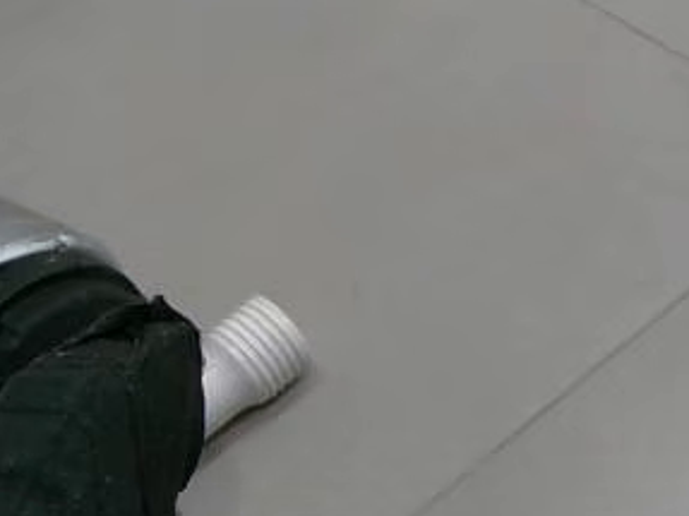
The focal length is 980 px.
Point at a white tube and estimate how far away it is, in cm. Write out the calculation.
Position in the image: (253, 351)
Opposite edges: (213, 329), (267, 403)
Span in pixels = sqrt((267 - 213)**2 + (403 - 329)**2) = 92 px
Real span ~ 5.2 cm
Distance = focal length * real span / span in pixels = 980 * 5.2 / 92 = 55.4 cm
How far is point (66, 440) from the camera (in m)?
0.073
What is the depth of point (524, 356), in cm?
55.7
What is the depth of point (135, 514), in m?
0.083
